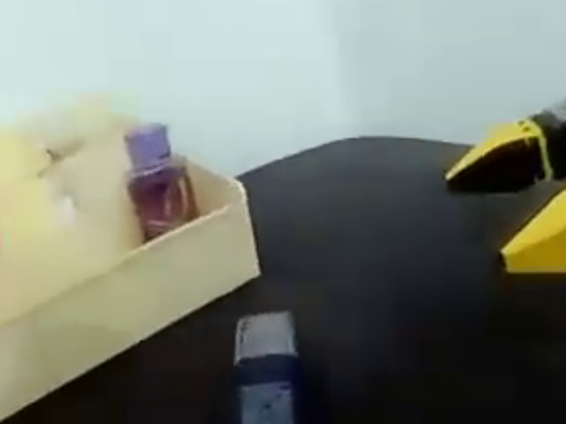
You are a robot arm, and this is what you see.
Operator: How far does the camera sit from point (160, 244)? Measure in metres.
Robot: approx. 0.216 metres
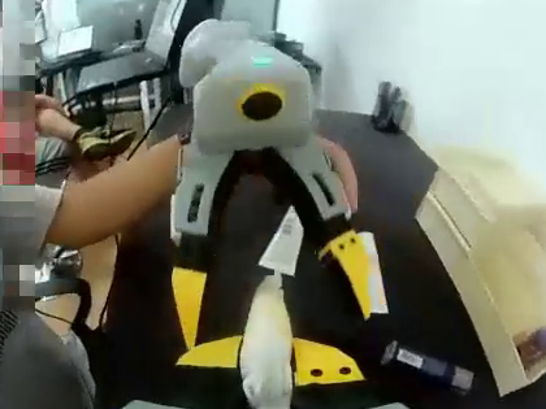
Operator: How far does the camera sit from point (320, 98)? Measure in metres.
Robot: approx. 1.364 metres
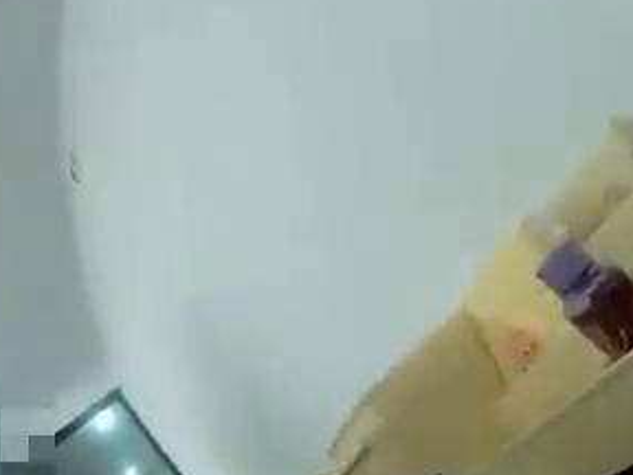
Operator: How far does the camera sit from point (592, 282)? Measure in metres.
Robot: approx. 0.194 metres
